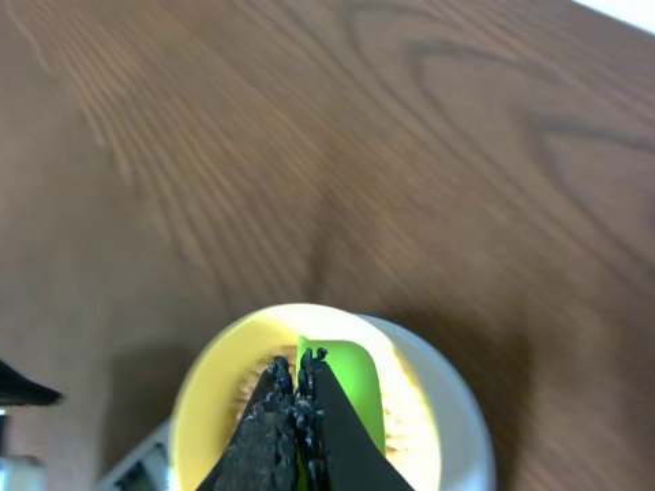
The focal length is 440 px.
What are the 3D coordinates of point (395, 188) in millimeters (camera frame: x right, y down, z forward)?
(47, -40, 319)

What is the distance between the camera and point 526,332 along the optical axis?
267 millimetres

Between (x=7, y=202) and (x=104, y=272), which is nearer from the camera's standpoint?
(x=104, y=272)

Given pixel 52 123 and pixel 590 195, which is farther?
pixel 52 123

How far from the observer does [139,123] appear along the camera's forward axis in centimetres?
40.4

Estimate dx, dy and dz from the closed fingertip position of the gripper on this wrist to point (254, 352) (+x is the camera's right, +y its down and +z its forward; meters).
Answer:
(-0.029, 0.023, 0.139)

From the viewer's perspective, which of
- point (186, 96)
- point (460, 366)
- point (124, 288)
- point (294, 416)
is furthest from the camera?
point (186, 96)

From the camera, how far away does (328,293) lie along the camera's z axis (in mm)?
300

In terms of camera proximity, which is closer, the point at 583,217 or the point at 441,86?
the point at 583,217

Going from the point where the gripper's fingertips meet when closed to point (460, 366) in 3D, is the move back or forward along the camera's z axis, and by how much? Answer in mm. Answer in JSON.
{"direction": "forward", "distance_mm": 172}

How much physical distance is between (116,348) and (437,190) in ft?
0.856

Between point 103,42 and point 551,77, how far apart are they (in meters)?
0.442

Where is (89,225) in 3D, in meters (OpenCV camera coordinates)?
(-0.210, -0.017, 0.371)

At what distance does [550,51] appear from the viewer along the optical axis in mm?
333

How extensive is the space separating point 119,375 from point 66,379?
4.9 centimetres

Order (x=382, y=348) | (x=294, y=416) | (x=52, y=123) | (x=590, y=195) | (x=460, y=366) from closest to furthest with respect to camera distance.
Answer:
(x=294, y=416)
(x=382, y=348)
(x=460, y=366)
(x=590, y=195)
(x=52, y=123)

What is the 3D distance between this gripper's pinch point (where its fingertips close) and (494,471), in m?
0.198

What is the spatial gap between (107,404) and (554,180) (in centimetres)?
34.1

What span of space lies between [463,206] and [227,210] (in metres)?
0.173

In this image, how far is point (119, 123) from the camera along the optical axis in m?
0.411

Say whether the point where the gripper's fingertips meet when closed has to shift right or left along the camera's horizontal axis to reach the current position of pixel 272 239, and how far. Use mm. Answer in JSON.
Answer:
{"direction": "left", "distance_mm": 32}

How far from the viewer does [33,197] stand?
40.1cm

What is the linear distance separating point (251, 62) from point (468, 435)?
345 millimetres

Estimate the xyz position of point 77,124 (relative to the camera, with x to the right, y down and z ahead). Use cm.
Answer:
(-25.5, -12.3, 42.5)

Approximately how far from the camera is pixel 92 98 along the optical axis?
0.434 meters

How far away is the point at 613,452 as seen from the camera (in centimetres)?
23.7

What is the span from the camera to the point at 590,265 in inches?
10.73
